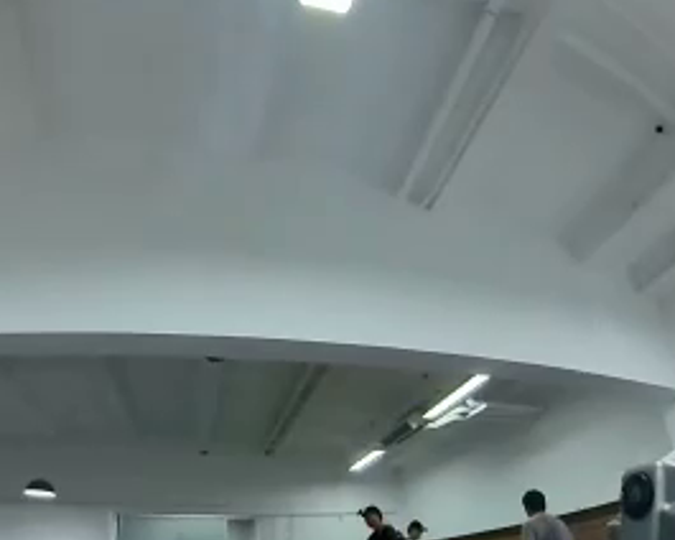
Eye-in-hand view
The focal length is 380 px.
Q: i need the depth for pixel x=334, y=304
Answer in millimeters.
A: 2107
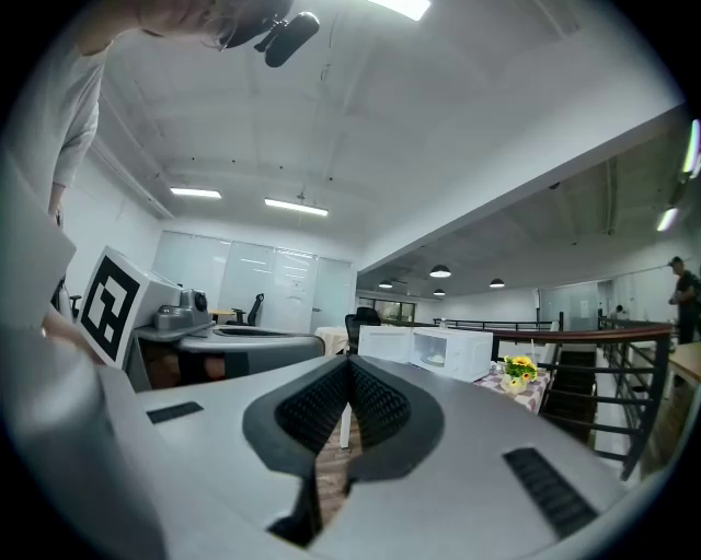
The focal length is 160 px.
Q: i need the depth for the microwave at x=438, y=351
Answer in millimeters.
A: 1044
